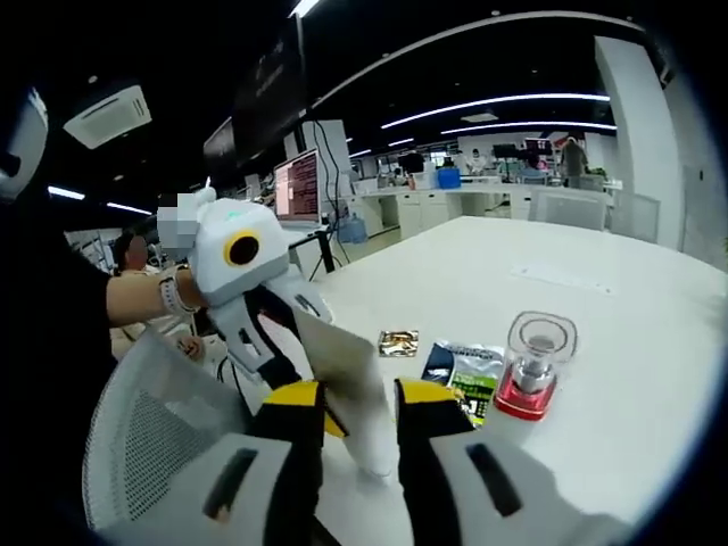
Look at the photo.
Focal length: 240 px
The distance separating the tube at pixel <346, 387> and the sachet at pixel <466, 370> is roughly 9 inches.
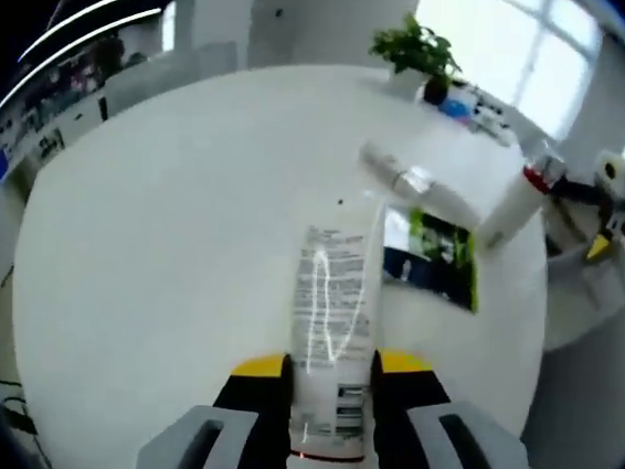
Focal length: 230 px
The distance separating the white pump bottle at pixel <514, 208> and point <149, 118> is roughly 29 inches.
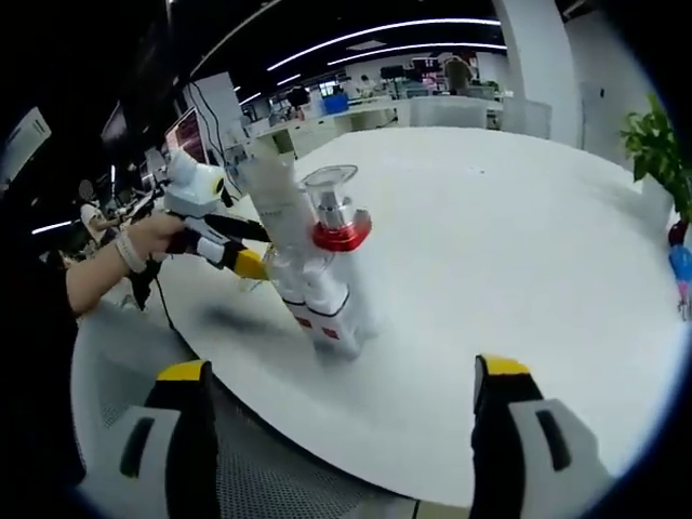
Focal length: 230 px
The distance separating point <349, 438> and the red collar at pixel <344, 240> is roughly 7 inches.
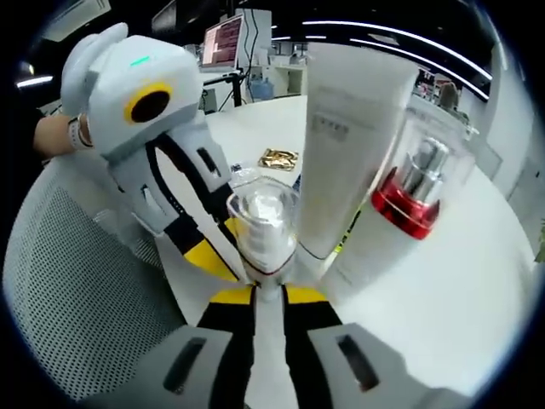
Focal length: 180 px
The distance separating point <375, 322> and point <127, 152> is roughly 10 inches.
